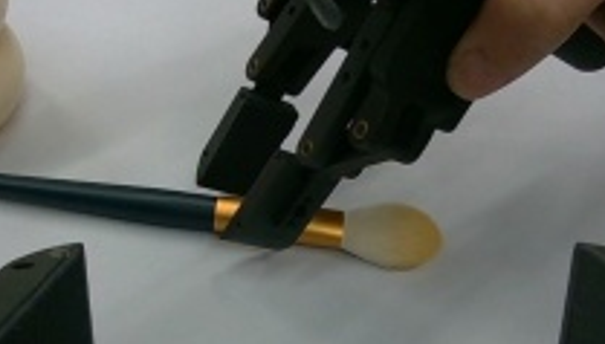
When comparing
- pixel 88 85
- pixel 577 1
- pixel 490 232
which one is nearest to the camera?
pixel 577 1

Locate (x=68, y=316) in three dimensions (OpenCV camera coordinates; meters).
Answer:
(-0.034, 0.021, 0.087)

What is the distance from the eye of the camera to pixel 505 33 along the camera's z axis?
0.512ft

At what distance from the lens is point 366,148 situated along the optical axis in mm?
168

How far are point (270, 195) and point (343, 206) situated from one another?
58mm

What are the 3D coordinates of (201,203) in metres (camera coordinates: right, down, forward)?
(-0.036, 0.011, 0.221)

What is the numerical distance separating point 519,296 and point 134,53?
0.683ft

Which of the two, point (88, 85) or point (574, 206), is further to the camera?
point (88, 85)

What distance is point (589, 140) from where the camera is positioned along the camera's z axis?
0.302 m

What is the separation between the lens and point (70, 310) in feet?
0.288

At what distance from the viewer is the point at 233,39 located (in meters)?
0.332

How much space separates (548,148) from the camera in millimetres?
293

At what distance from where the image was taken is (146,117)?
0.274 meters

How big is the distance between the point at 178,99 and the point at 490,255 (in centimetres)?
15.0

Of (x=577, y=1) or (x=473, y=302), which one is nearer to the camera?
(x=577, y=1)

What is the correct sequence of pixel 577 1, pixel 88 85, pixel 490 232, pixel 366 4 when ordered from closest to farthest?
1. pixel 577 1
2. pixel 366 4
3. pixel 490 232
4. pixel 88 85

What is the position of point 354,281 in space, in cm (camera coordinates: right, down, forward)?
(1.8, 3.9, 21.8)

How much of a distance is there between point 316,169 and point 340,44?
0.055 m

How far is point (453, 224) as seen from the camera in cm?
24.6

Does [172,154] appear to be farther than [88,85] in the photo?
No

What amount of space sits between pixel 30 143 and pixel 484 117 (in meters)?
0.204

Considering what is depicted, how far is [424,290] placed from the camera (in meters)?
0.219

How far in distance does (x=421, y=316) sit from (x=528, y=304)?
0.134ft
